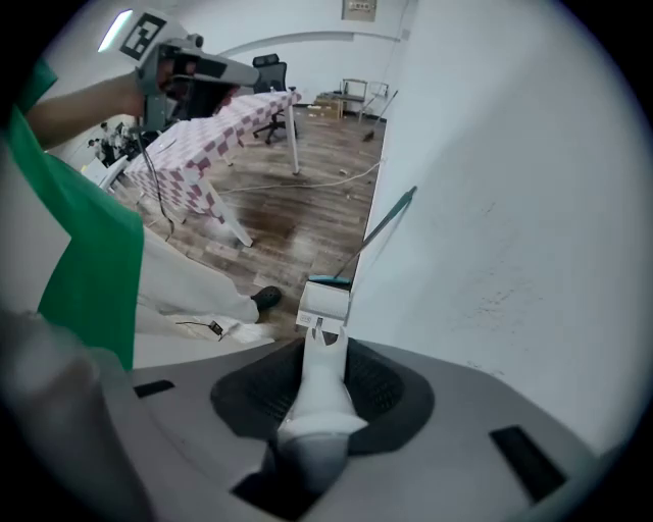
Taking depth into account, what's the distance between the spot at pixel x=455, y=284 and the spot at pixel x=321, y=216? They're about 115.0 cm apart.
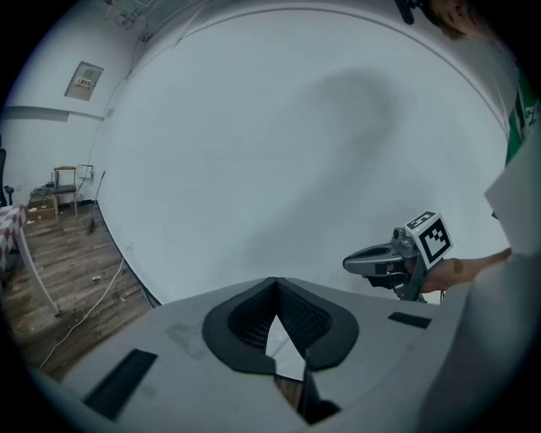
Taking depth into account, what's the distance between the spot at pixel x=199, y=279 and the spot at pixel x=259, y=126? They're about 62.5 cm apart.
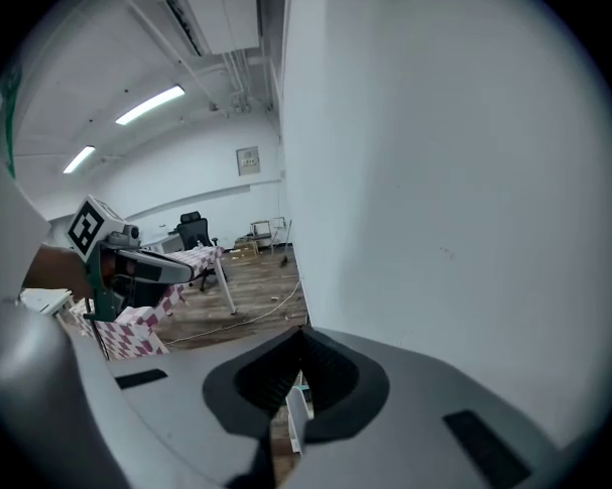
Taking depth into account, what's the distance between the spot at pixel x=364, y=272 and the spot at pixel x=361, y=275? They're about 1.3 cm apart.
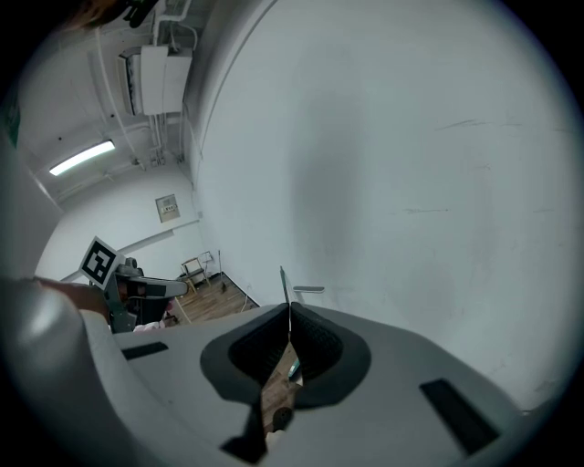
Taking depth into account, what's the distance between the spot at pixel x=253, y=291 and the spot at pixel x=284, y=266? They're about 95.7 cm apart.
